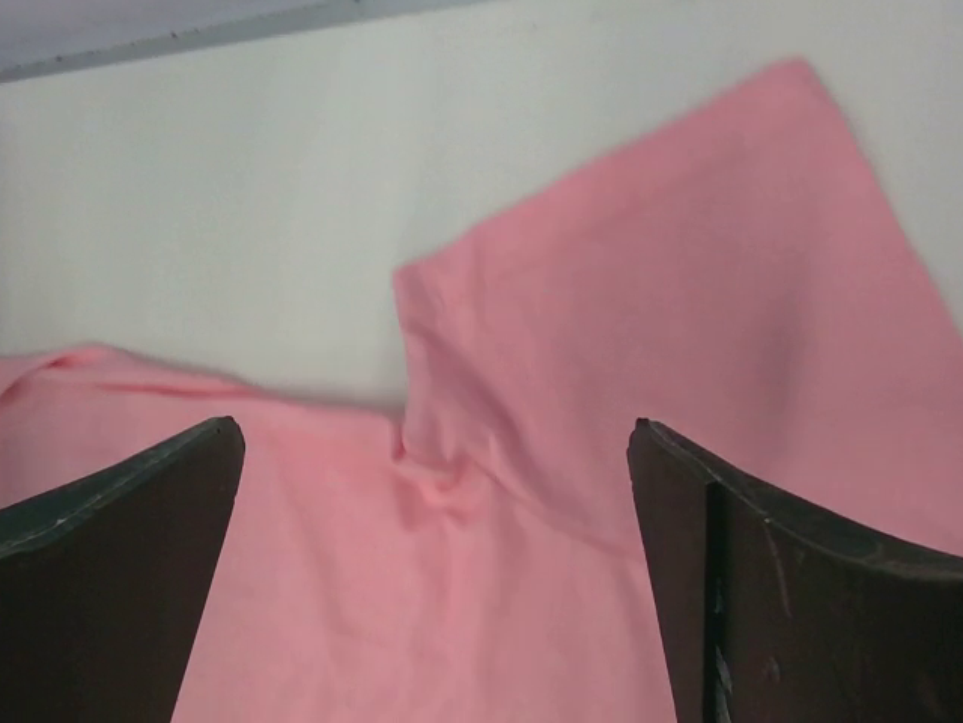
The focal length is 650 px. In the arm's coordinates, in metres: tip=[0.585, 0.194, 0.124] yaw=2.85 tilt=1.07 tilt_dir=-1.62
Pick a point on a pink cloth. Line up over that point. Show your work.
Pink cloth: pixel (695, 292)
Going straight down, the gripper lands at: (547, 440)
Error right in the image ~ 0.055 m
Error up in the image ~ 0.050 m
Image right, in the arm's axes = (cos(yaw), sin(yaw)) = (cos(2.85), sin(2.85)) = (-0.958, 0.287)
Image up, in the arm's axes = (-sin(yaw), cos(yaw)) = (-0.287, -0.958)
Move = error right * image right + error up * image up = 0.055 * (-0.958, 0.287) + 0.050 * (-0.287, -0.958) = (-0.067, -0.032) m
New position = tip + move = (0.585, 0.194) + (-0.067, -0.032) = (0.518, 0.162) m
Length of the move = sqrt((-0.067)**2 + (-0.032)**2) = 0.074 m
Lined up before the move (within 0.02 m)? 0.074 >= 0.02, so no
